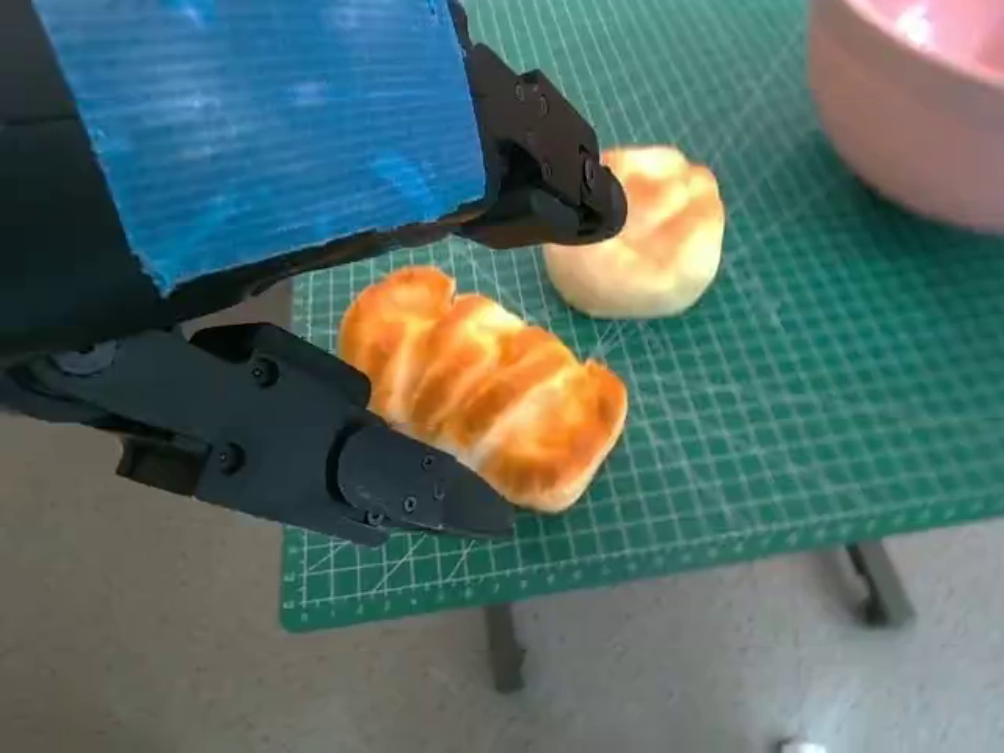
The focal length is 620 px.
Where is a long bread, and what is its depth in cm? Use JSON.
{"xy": [479, 385], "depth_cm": 18.6}
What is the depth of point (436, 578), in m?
0.21
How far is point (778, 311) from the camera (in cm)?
26.3
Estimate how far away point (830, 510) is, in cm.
21.7
